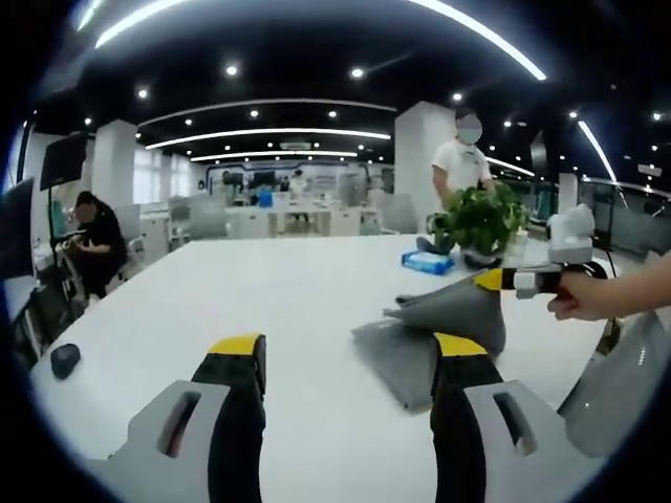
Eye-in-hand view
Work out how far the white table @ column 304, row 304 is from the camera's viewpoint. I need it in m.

0.47

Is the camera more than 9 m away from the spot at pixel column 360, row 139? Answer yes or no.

no

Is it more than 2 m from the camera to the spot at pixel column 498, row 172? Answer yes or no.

yes

